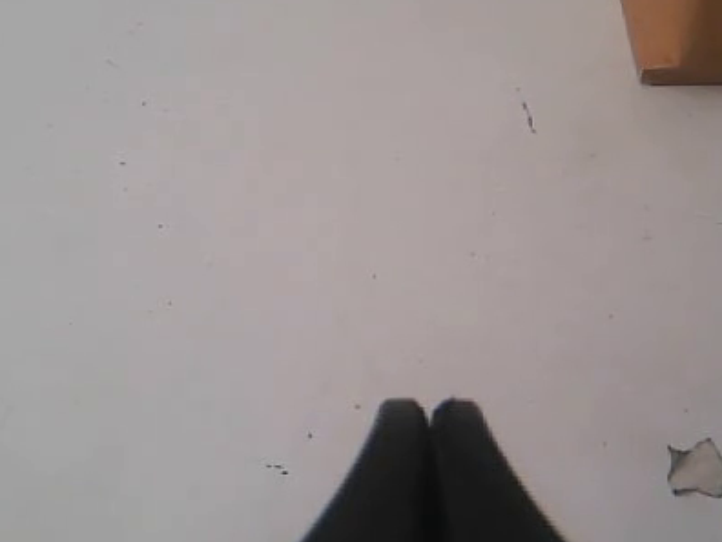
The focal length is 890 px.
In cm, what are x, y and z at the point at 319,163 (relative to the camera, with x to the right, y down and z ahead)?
(-2.0, -5.4, 44.5)

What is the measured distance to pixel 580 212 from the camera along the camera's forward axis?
0.392 m

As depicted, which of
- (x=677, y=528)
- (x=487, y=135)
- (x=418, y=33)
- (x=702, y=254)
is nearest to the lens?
(x=677, y=528)

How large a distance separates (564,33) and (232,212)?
8.69 inches

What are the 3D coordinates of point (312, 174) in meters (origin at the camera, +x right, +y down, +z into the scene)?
(-0.024, -0.047, 0.440)

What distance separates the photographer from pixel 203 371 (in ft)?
1.165

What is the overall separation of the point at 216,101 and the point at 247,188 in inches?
3.46

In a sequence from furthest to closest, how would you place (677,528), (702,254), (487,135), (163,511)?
(487,135)
(702,254)
(163,511)
(677,528)

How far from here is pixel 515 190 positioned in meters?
0.409

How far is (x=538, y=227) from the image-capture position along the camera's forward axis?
1.274ft

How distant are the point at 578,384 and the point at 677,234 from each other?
93mm

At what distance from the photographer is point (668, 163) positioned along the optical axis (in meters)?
0.408

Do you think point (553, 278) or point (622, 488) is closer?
point (622, 488)

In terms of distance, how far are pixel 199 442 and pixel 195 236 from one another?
0.117 metres

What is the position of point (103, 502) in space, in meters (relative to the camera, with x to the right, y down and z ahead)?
(-0.088, 0.079, 0.319)

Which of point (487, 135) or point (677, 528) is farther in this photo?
point (487, 135)

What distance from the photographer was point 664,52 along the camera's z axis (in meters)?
0.435

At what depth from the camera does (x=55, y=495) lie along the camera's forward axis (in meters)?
0.324

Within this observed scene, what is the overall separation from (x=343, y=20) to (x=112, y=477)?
326 millimetres

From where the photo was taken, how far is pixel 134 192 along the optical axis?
0.448 meters

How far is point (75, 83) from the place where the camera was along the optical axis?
536mm

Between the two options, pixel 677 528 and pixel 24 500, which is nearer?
pixel 677 528

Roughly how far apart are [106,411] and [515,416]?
0.500 ft
